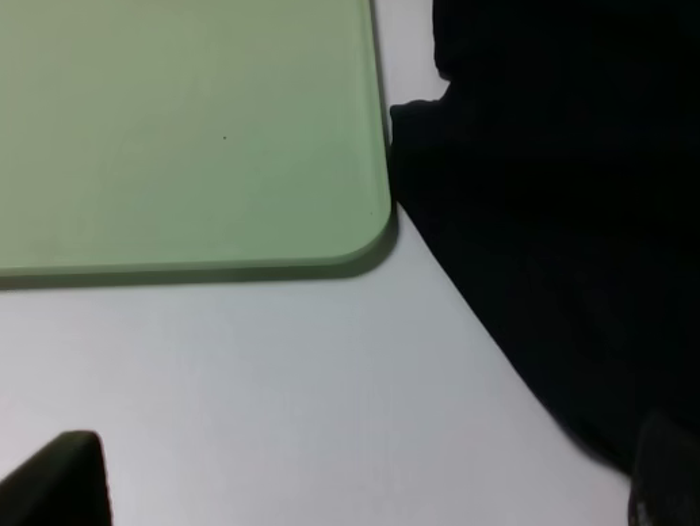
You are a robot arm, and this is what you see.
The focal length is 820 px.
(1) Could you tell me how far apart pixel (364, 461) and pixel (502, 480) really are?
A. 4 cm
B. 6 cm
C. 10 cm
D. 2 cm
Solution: B.
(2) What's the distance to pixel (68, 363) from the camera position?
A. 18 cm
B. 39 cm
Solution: B.
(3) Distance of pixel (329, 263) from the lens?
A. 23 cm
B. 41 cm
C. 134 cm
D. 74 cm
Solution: B.
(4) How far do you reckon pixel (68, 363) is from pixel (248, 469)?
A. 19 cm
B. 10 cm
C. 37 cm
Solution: B.
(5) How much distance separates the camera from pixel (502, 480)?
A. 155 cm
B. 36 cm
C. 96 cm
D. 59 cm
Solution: B.
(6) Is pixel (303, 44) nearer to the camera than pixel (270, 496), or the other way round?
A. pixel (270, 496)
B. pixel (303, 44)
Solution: A.
